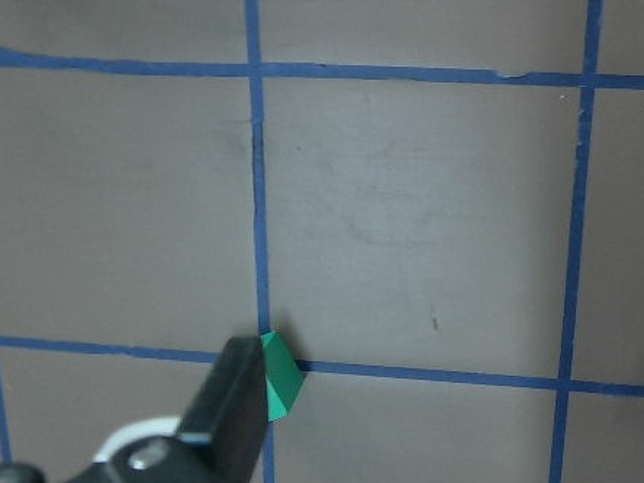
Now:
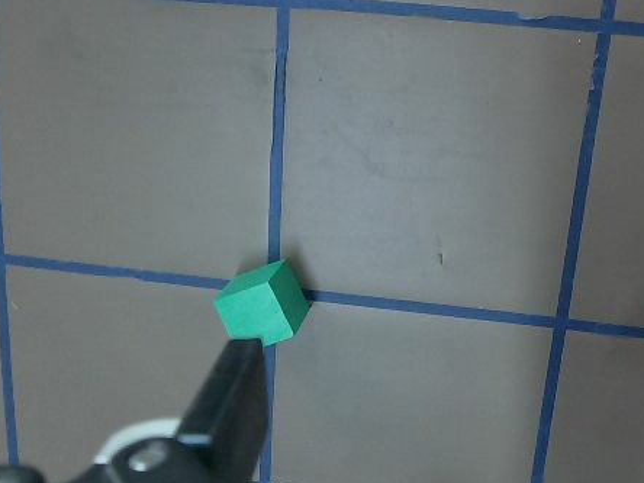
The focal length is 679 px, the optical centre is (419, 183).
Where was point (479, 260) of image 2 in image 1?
[474, 323]
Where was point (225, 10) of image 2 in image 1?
[197, 83]
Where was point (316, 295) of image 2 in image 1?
[311, 365]
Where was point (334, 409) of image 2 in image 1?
[335, 478]
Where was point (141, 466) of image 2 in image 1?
on the gripper
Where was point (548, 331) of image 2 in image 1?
[551, 393]
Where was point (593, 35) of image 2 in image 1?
[577, 90]
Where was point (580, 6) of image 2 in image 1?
[561, 61]
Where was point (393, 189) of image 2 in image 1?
[381, 255]
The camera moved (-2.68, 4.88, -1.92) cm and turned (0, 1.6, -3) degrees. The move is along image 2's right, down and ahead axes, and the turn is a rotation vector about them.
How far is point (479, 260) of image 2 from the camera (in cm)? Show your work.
In image 1: (474, 323)
Lens distortion: small
Without the rotation = (474, 323) rotated by (0, -1.6, 3) degrees = (448, 325)
Parallax in y = 325 − 260 = 65 px
Pixels from centre = 325 − 183 = 142 px
Depth = (focal length × move down − pixels from centre × move ahead) ÷ parallax = (679 × 4.88 − 142 × (-1.92)) ÷ 65 = (3313.52 − (-272.64)) ÷ 65 = 3586.16 ÷ 65 = 55.2 cm
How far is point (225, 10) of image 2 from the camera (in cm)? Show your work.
In image 1: (197, 83)
Lens distortion: small
Without the rotation = (197, 83) rotated by (0, -1.6, 3) degrees = (181, 70)
Parallax in y = 70 − 10 = 60 px
Pixels from centre = 70 − 183 = -113 px
Depth = (focal length × move down − pixels from centre × move ahead) ÷ parallax = (679 × 4.88 − (-113) × (-1.92)) ÷ 60 = (3313.52 − 216.96) ÷ 60 = 3096.56 ÷ 60 = 51.6 cm
